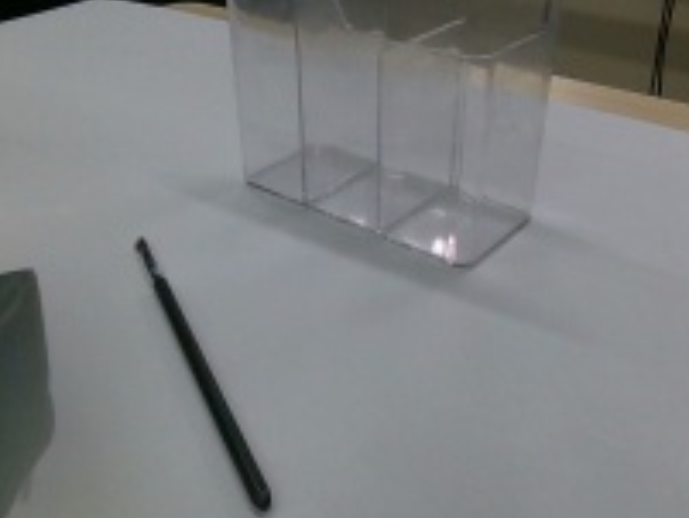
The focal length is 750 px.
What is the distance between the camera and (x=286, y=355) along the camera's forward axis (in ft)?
0.827

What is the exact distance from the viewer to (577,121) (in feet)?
1.361

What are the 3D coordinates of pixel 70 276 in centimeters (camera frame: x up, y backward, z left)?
(-0.7, -29.4, 10.8)

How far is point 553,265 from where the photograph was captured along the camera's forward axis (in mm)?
295

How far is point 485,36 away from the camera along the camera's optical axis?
29.6 cm

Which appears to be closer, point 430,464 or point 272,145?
point 430,464

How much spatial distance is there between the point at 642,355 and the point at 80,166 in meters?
0.279

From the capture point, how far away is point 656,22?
140.2 centimetres

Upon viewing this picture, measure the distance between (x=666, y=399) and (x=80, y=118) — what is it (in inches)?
13.62

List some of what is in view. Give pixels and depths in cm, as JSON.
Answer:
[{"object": "thin brush", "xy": [203, 372], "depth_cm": 23.8}, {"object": "organizer", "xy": [395, 94], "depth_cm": 27.3}]

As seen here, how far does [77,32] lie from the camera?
1.897 feet

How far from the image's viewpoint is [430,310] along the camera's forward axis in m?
0.272

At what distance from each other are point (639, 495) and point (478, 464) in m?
0.043

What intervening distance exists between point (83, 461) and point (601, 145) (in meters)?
0.296

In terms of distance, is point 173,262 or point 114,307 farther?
point 173,262

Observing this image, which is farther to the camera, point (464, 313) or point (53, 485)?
point (464, 313)

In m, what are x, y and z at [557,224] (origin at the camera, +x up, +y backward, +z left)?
(0.015, -0.320, -0.091)

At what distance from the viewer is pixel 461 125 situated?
0.262 m
